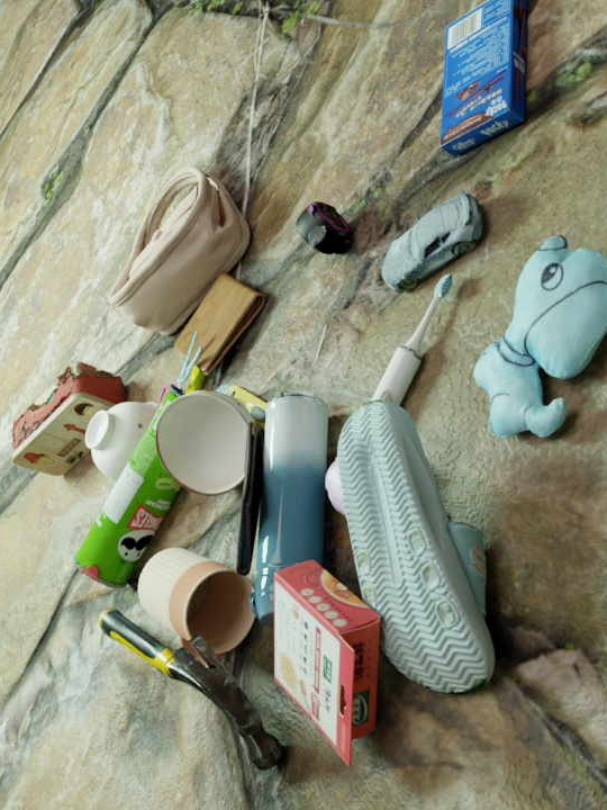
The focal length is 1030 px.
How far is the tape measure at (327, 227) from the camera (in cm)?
111.1
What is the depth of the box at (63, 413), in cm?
138.9
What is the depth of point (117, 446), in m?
1.257
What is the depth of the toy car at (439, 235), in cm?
98.9
